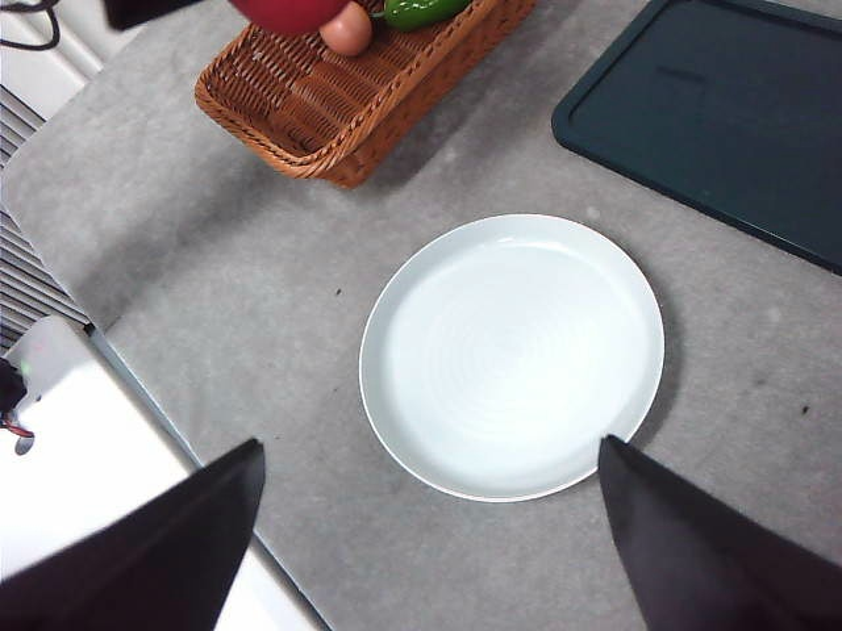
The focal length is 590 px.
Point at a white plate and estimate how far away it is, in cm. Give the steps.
Pixel: (513, 341)
Endpoints: (397, 459), (624, 253)
Span in pixels = sqrt((624 - 397)**2 + (459 - 253)**2) = 307 px
Physical span ~ 18.4 cm
Depth = focal length * physical span / span in pixels = 590 * 18.4 / 307 = 35.4 cm
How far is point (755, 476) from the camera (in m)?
0.30
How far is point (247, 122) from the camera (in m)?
0.47
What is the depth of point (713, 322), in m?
0.34
